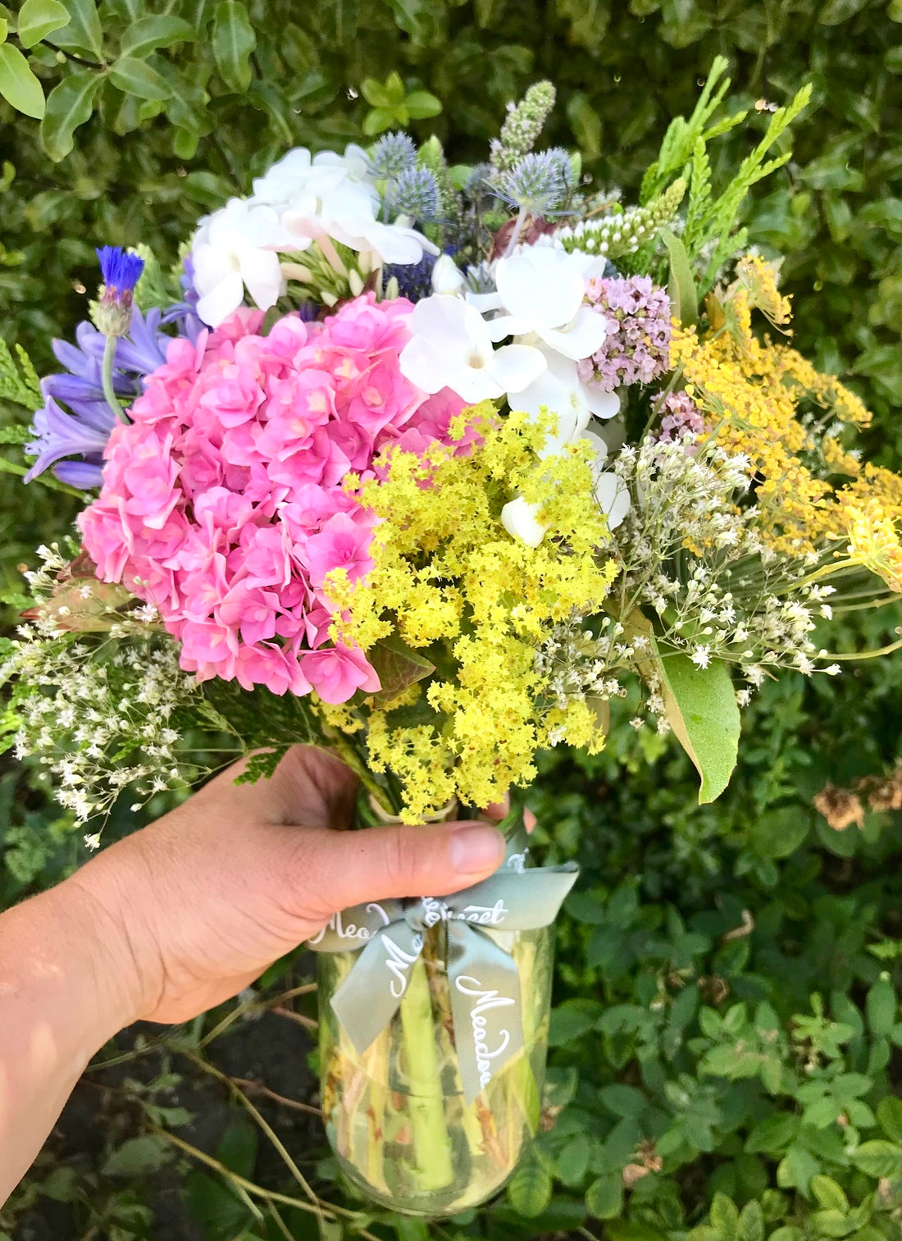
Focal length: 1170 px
Q1. In this picture, how far from the camera is the pink hydrangea at <259, 488>, in meters?
A1. 0.311 m

Q2. For a two-finger grasp, how wide is the glass jar, in meters?
A2. 0.089 m

Q3. Next: overall length of the pink hydrangea at <259, 488>. I need it in meters.
A3. 0.109 m

Q4. Along the viewing direction, how far away is the grey ribbon, in meters?
A4. 0.416 m

Q5. distance from camera to the glass jar, in meters?
A5. 0.432 m

